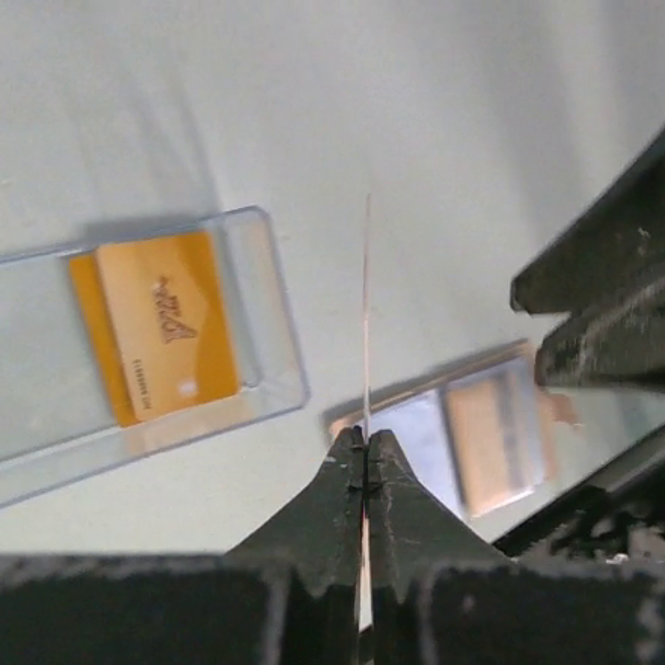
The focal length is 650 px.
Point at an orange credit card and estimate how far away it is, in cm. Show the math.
Location: (147, 282)
Edges: (136, 242), (184, 407)
Span in the image = sqrt((184 - 136)^2 + (407 - 242)^2) = 172 px
Actual span ≈ 8.5 cm
Depth = focal length * actual span / span in the image = 650 * 8.5 / 172 = 32.1 cm
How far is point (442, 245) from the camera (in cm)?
40.5
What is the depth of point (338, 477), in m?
0.111
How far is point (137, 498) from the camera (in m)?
0.332
